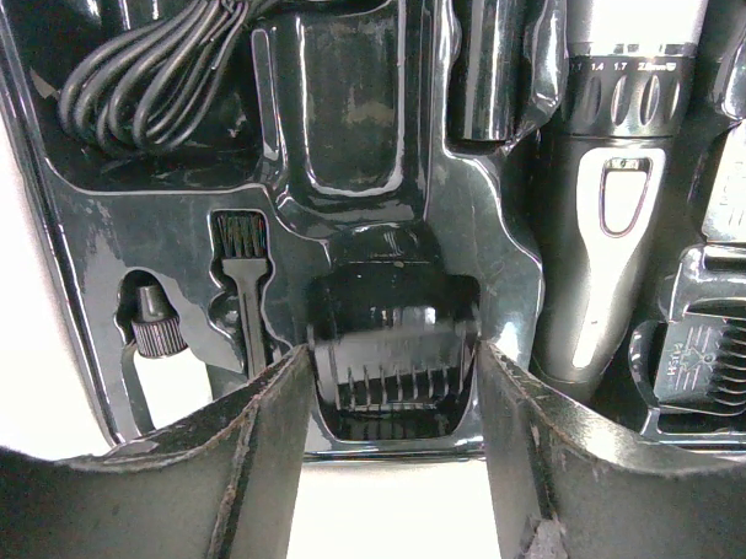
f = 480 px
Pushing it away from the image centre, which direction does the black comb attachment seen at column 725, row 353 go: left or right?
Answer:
right
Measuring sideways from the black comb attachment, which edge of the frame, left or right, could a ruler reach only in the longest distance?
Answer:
left
